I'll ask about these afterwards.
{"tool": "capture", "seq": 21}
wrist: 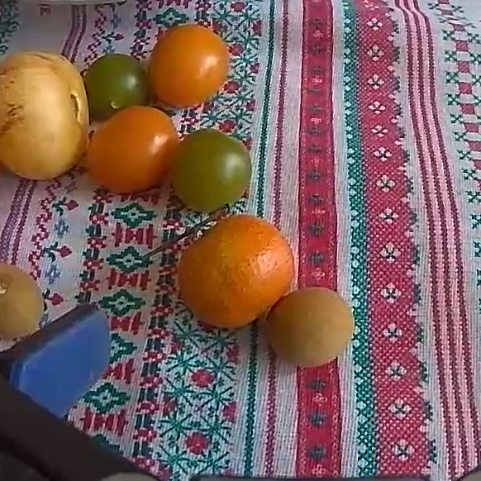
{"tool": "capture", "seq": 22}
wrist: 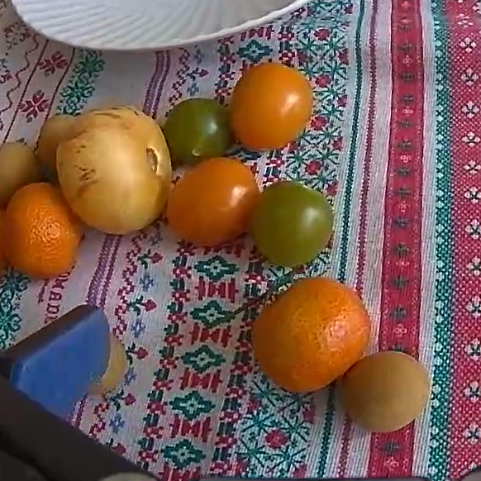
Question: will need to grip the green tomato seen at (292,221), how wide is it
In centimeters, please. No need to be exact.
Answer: ~3 cm.

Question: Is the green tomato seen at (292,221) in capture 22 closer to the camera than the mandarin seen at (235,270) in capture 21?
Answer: No.

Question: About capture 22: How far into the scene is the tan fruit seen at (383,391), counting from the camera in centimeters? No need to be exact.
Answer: ~18 cm.

